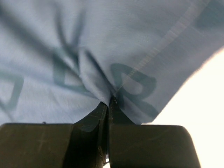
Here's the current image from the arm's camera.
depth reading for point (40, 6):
0.126m
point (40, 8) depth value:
0.126m
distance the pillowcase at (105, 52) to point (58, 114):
0.090m
